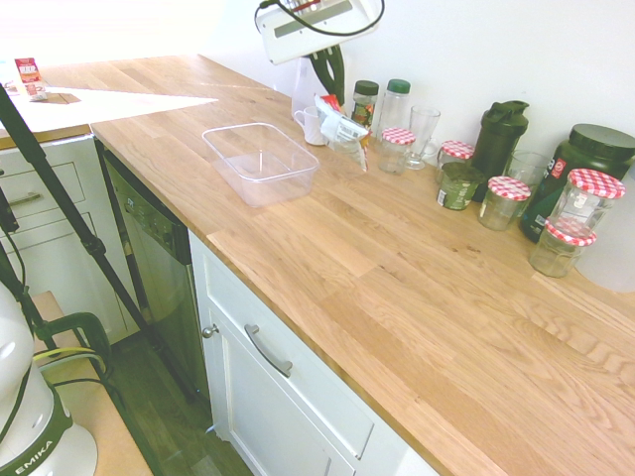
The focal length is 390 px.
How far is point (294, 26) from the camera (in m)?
0.63
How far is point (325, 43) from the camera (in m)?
0.63
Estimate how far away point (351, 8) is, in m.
0.58
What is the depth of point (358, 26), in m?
0.59
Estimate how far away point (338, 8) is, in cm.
59.1
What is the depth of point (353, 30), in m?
0.60
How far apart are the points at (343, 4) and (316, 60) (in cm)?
9.7
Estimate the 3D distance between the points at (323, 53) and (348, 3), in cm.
8.4
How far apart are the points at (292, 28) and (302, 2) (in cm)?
5.0
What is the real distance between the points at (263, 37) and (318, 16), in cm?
10.5
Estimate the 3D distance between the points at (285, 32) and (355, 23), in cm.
12.2
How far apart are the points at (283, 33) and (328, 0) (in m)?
0.09
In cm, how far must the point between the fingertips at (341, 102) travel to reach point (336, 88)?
3.0
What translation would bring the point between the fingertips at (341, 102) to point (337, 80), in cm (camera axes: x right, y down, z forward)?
-0.9, -2.6, -3.3
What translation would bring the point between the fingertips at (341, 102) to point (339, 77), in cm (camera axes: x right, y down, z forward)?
-0.6, -2.9, -3.6
